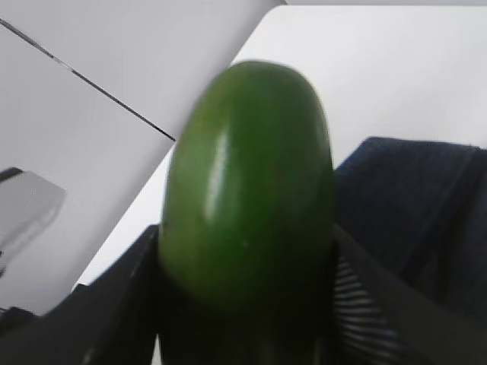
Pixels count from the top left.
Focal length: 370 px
Query: Say how far the tool tip is from the cucumber at 248,191. Roughly is fine.
Result: Roughly 0.04 m.
